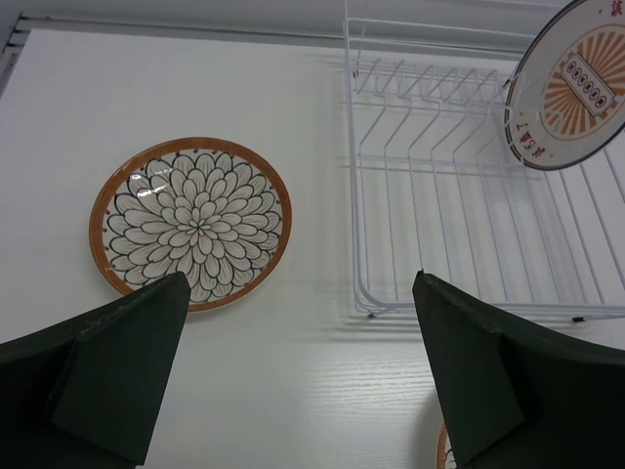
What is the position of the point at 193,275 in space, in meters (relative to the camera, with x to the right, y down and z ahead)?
(-0.126, 0.041, 0.394)

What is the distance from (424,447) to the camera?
34.9 cm

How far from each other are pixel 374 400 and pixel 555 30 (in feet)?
1.577

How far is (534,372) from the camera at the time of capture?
68 millimetres

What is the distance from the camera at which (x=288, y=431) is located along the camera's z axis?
344 millimetres

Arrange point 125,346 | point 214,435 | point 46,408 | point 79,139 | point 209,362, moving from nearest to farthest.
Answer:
point 46,408 < point 125,346 < point 214,435 < point 209,362 < point 79,139

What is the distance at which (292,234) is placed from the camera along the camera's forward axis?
0.435m

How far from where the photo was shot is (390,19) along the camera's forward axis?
0.619 meters

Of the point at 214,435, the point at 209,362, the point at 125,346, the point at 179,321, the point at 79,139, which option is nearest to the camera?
the point at 125,346

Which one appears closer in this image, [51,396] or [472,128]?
[51,396]

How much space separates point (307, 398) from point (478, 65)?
555 mm

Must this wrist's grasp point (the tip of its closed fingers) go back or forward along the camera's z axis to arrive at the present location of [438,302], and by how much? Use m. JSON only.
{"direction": "back", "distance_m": 0.029}

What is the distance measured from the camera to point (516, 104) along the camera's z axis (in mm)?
514

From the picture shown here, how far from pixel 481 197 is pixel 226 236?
321 millimetres

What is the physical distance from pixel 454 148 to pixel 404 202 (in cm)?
12.3

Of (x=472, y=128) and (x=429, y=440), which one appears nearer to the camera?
(x=429, y=440)

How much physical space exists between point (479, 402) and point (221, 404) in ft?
1.013

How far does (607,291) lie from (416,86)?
1.205 feet

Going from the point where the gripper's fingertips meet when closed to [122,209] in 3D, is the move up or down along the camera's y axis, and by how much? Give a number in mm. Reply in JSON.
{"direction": "up", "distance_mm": 45}

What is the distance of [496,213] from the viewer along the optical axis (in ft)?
1.564

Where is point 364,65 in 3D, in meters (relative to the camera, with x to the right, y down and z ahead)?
(0.074, -0.255, 0.577)

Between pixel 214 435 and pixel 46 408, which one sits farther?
pixel 214 435

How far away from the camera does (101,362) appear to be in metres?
0.089

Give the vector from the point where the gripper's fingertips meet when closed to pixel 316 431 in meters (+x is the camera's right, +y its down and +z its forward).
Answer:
(0.007, 0.160, 0.197)

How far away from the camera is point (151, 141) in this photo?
0.475 meters

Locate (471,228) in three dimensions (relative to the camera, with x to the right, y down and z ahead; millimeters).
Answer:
(188, -8, 463)

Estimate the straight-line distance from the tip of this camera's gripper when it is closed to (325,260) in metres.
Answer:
0.276
